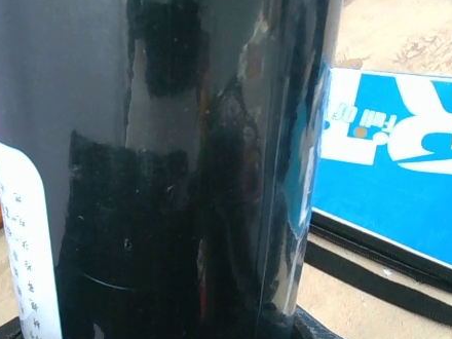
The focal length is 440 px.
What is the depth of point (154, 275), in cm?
7.3
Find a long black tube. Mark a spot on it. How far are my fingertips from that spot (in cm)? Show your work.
Where the fingertips would meet: pixel (174, 306), depth ≈ 14.8 cm
Long black tube: pixel (156, 77), depth ≈ 6.1 cm
Ahead = object depth - fingertip depth = 6.1 - 14.8 = -8.7 cm
Right of the fingertips ≈ 0.2 cm
Down from the fingertips ≈ -4.6 cm
Total distance = √(ahead² + right² + down²) = √((-8.7)² + 0.2² + (-4.6)²) = 9.8 cm
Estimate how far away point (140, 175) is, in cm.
6.6
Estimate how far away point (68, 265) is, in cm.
7.5
